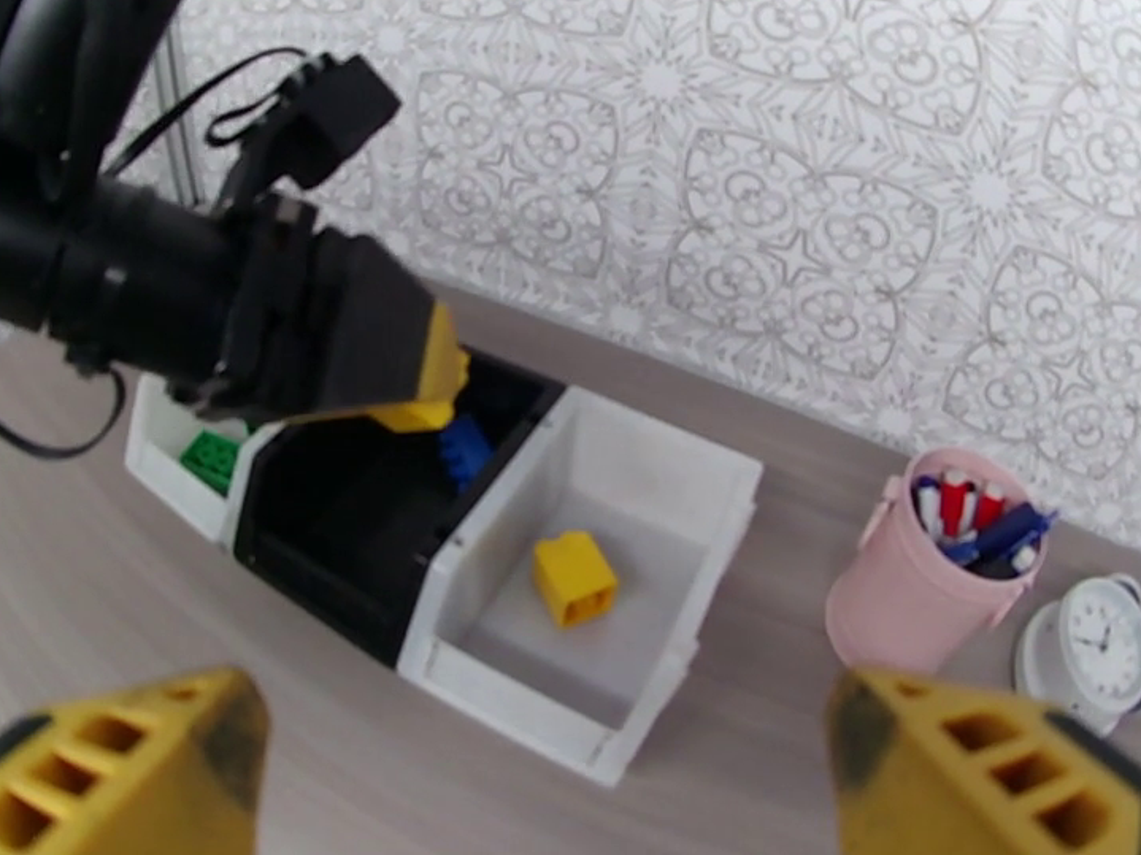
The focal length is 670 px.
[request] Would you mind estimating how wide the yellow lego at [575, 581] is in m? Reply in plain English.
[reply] Probably around 0.04 m.
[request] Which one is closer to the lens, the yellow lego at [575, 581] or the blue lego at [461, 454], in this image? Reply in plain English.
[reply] The yellow lego is nearer the lens.
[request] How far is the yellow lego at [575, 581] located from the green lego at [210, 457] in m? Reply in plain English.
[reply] Around 0.25 m.
